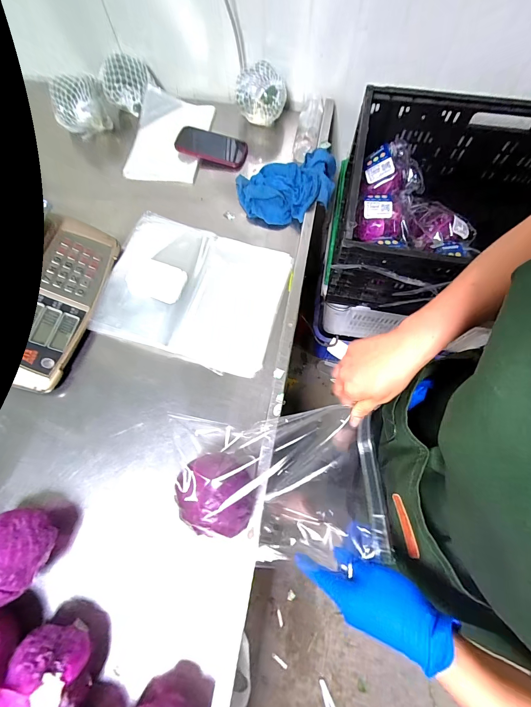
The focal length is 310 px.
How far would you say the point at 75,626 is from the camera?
17.43 inches

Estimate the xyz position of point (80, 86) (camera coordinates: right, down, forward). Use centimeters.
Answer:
(-40.1, -58.0, 67.7)

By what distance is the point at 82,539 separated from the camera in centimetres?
50.7

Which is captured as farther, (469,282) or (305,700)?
(305,700)

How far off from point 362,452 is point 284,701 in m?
1.101

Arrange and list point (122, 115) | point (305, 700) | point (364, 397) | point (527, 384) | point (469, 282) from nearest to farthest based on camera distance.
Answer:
point (527, 384)
point (469, 282)
point (364, 397)
point (122, 115)
point (305, 700)

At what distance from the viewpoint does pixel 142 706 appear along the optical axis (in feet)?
1.319

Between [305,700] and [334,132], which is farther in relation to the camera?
[305,700]

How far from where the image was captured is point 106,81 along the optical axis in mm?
689

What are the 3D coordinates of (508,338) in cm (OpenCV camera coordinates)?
(16.0, -1.0, 20.6)

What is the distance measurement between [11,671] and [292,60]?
1184 millimetres

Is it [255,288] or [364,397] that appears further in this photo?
[255,288]

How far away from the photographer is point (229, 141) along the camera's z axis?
2.491 feet

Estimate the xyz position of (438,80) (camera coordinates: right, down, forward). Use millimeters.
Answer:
(451, -711, 814)

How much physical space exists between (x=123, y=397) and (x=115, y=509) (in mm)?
186

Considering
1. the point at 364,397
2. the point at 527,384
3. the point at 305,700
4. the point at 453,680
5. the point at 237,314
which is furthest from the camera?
the point at 305,700

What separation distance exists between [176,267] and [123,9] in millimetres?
573

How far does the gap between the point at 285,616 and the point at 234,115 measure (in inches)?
60.17

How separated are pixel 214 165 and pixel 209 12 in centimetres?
26.2

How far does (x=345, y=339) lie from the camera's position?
110.3cm

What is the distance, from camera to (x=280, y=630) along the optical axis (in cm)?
106.2

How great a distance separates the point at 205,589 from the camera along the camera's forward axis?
0.569 metres

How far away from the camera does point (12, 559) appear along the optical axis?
0.407 meters
